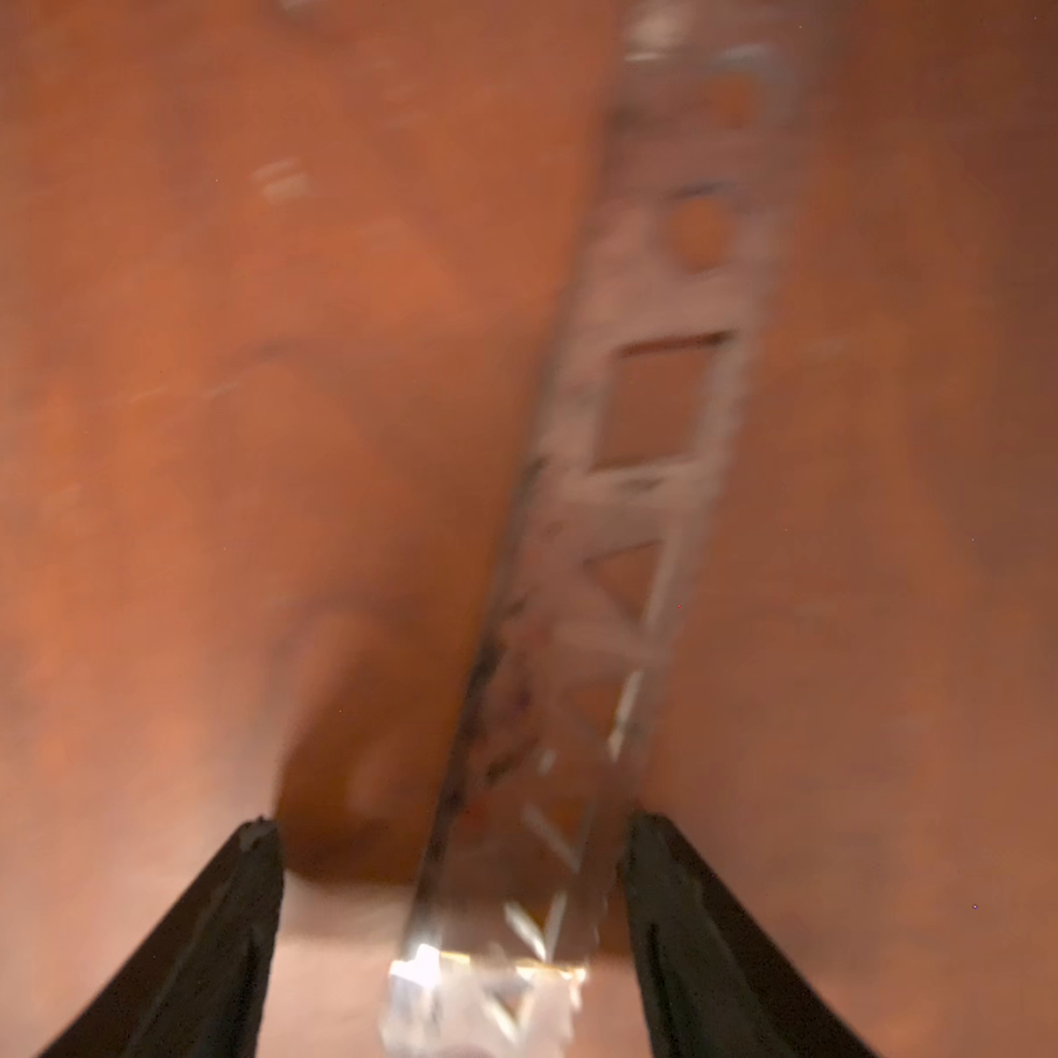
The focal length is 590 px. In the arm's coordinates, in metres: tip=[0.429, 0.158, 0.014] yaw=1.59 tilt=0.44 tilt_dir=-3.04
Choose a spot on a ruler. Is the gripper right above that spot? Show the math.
Ruler: at (635, 511)
Going straight down, the gripper lands at: (465, 847)
Error right in the image: about 0.026 m
Error up in the image: about 0.053 m
Image right, in the arm's axes = (cos(yaw), sin(yaw)) = (cos(1.59), sin(1.59)) = (-0.019, 1.000)
Image up, in the arm's axes = (-sin(yaw), cos(yaw)) = (-1.000, -0.019)
Move = error right * image right + error up * image up = 0.026 * (-0.019, 1.000) + 0.053 * (-1.000, -0.019) = (-0.053, 0.025) m
Target = tip + move = (0.429, 0.158) + (-0.053, 0.025) = (0.376, 0.183) m
Distance to move = sqrt((-0.053)^2 + 0.025^2) = 0.059 m
Lined up (within 0.02 m)? 0.059 >= 0.02, so no
